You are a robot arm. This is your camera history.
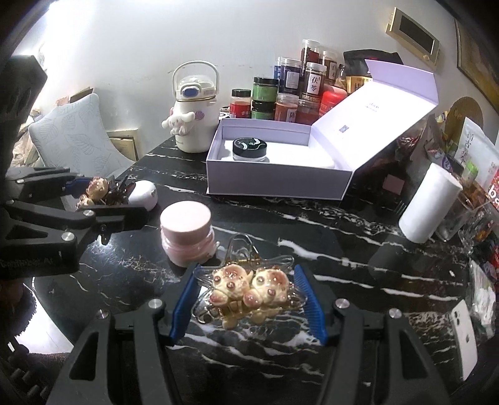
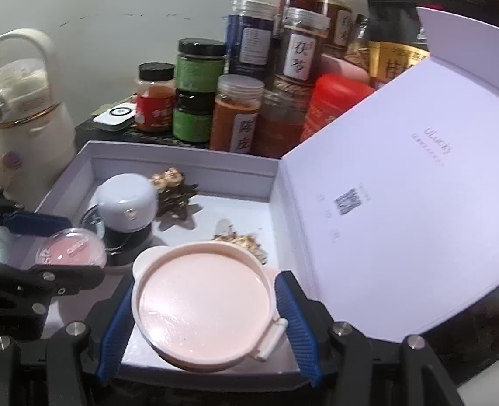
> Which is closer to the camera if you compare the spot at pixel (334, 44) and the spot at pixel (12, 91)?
spot at pixel (12, 91)
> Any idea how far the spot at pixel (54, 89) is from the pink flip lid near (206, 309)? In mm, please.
220
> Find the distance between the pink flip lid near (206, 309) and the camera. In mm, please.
100
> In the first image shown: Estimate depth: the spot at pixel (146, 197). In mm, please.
232
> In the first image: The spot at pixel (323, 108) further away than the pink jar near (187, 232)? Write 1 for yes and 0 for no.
1
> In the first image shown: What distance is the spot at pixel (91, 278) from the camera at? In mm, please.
167
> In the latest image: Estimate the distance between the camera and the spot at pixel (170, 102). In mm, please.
391
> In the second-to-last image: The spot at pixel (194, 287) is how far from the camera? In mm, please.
96
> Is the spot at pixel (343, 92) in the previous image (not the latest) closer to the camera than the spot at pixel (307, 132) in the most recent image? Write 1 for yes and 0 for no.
0
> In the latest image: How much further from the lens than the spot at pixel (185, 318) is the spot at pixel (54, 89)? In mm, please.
78
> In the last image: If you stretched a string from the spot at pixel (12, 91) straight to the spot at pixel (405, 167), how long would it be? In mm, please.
314
